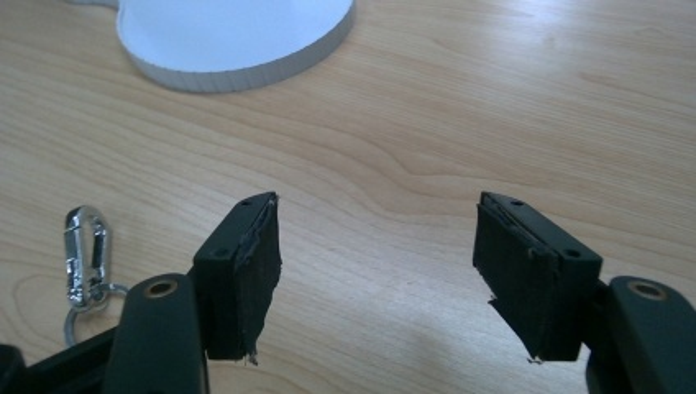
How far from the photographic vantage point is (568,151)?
0.185 meters

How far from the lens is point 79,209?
15.5 cm

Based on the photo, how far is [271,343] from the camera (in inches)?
5.59

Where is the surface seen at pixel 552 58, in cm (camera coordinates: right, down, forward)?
(12.9, -8.7, 22.3)

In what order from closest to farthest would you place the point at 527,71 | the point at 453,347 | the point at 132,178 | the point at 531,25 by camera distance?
the point at 453,347, the point at 132,178, the point at 527,71, the point at 531,25

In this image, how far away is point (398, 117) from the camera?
0.203m

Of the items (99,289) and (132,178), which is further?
(132,178)

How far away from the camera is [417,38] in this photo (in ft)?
0.787

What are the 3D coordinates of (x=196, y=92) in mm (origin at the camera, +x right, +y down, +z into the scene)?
(-95, -65, 223)

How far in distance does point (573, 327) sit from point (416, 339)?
79mm

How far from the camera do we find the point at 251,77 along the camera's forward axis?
0.216 m

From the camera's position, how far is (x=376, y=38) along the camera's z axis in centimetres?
24.2

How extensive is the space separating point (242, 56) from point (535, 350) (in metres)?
0.213

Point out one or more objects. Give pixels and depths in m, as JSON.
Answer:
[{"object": "clip", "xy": [84, 255], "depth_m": 0.152}]

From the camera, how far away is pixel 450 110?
0.204 meters

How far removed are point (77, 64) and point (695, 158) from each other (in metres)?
0.375

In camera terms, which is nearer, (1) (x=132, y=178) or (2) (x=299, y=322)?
(2) (x=299, y=322)

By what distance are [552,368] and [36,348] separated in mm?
204
